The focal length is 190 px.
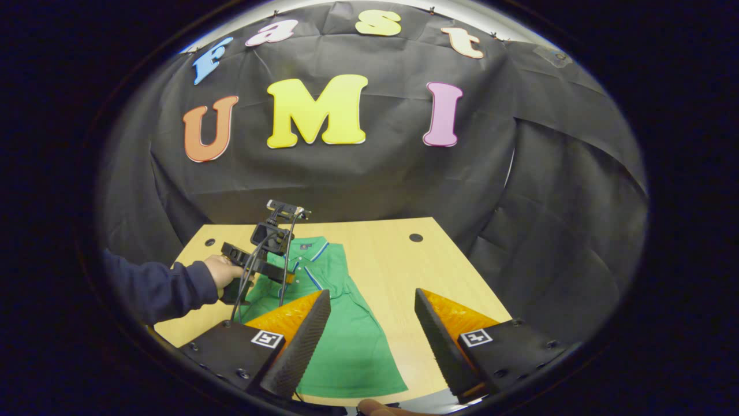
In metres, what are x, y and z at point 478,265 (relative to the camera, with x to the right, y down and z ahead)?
(0.657, 0.359, 0.954)

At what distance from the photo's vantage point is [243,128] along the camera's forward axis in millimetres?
507

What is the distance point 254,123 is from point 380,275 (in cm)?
74.0

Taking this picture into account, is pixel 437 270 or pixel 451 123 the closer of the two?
pixel 437 270

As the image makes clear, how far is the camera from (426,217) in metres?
0.845

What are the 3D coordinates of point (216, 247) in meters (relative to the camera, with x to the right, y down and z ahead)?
(-0.611, 0.153, 0.533)

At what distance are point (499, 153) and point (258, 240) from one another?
3.248 feet

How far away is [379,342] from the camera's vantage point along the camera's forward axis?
30.7 centimetres

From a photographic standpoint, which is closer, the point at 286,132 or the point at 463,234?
the point at 286,132

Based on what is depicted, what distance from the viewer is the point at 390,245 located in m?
0.652

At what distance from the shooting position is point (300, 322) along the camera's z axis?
0.091 metres

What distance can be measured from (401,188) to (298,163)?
0.414 metres

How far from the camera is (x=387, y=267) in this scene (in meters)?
0.546

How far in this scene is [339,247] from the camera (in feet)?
2.054

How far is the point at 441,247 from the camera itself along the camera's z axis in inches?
25.40

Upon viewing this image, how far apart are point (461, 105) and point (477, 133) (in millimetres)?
155

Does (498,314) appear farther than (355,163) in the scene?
No

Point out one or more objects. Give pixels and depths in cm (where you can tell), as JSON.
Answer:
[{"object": "dark blue sleeve", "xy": [156, 289]}, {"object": "shirt", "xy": [340, 329], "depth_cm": 33.6}]
